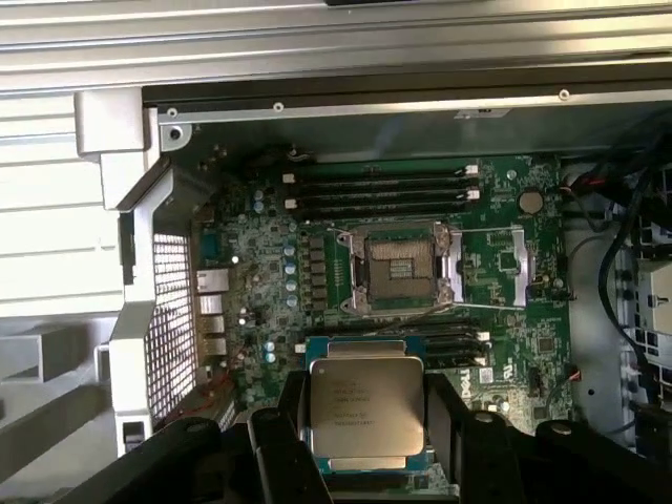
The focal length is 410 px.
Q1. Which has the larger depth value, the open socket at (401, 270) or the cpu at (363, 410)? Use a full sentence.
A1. Depth comparison of the open socket at (401, 270) and the cpu at (363, 410): the farther is the open socket.

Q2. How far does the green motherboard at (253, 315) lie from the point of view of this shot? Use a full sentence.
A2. The camera is separated from the green motherboard at (253, 315) by 13.6 in.

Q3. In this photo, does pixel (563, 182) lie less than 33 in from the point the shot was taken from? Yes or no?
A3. yes

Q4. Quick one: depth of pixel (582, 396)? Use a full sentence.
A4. The depth at pixel (582, 396) is 14.6 in.

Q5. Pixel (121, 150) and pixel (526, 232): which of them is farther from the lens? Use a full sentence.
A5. Of the pair pixel (121, 150) and pixel (526, 232), the one farther out is pixel (526, 232).

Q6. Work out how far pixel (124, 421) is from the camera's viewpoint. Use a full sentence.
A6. As far as I can tell, pixel (124, 421) is 7.7 in from the camera.

